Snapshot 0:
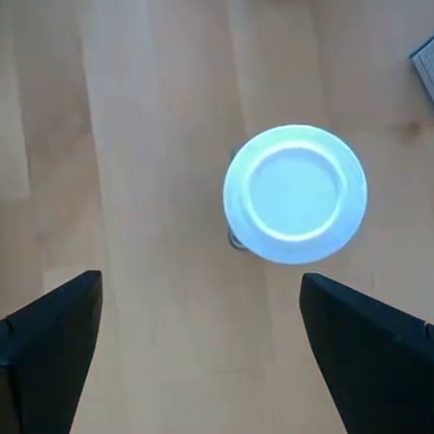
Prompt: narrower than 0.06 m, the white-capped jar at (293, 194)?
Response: yes

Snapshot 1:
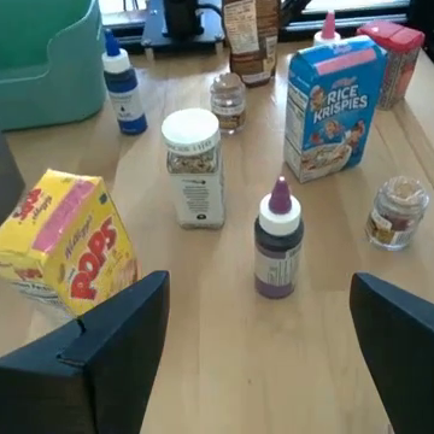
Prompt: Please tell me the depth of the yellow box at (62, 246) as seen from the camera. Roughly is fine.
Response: ~0.23 m

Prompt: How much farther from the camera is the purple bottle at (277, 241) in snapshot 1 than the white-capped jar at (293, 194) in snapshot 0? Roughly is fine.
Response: 0.15 m

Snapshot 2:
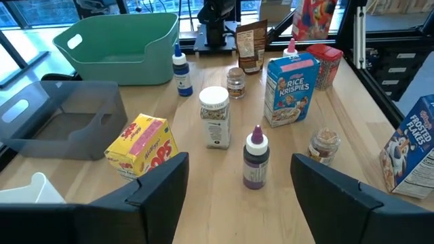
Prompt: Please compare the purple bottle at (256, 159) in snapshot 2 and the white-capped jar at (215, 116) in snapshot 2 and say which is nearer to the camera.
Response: the purple bottle

